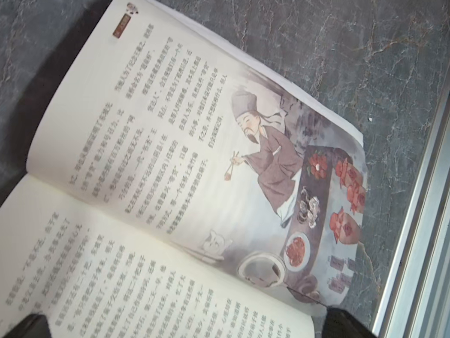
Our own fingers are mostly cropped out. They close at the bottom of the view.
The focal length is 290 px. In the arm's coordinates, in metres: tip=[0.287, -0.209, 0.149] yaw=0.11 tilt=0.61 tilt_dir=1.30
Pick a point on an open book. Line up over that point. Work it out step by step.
Open book: pixel (158, 219)
Where the gripper would land: (145, 249)
Offset right in the picture ≈ 0.007 m
Offset up in the picture ≈ 0.021 m
Picture right, in the arm's axes = (cos(yaw), sin(yaw)) = (cos(0.11), sin(0.11)) = (0.994, 0.110)
Picture up, in the arm's axes = (-sin(yaw), cos(yaw)) = (-0.110, 0.994)
Move = offset right × picture right + offset up × picture up = 0.007 × (0.994, 0.110) + 0.021 × (-0.110, 0.994) = (0.005, 0.022) m
New position = tip + move = (0.287, -0.209) + (0.005, 0.022) = (0.292, -0.187) m
Distance to move = √(0.005² + 0.022²) = 0.023 m
Lined up to begin with (within 0.02 m)? 0.023 ≥ 0.02, so no
